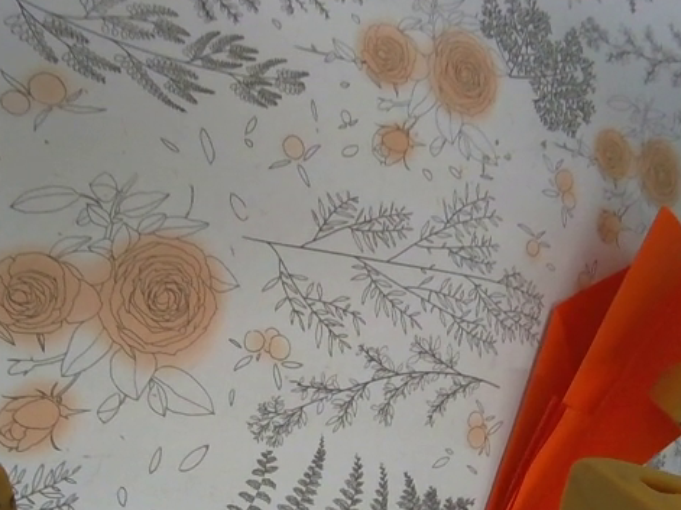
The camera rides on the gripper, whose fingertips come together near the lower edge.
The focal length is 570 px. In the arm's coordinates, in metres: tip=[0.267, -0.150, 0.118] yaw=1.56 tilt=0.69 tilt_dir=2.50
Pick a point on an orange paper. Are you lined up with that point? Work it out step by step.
Orange paper: pixel (649, 315)
Where the gripper would land if it went straight down: (146, 412)
Gap right in the image: about 0.236 m
Gap up in the image: about 0.032 m
Image right, in the arm's axes = (cos(yaw), sin(yaw)) = (cos(1.56), sin(1.56)) = (0.011, 1.000)
Image up, in the arm's axes = (-sin(yaw), cos(yaw)) = (-1.000, 0.011)
Move = gap right * image right + gap up * image up = 0.236 * (0.011, 1.000) + 0.032 * (-1.000, 0.011) = (-0.029, 0.236) m
New position = tip + move = (0.267, -0.150) + (-0.029, 0.236) = (0.238, 0.086) m
Distance to move = sqrt((-0.029)^2 + 0.236^2) = 0.238 m
Lined up (within 0.02 m)? 0.238 >= 0.02, so no
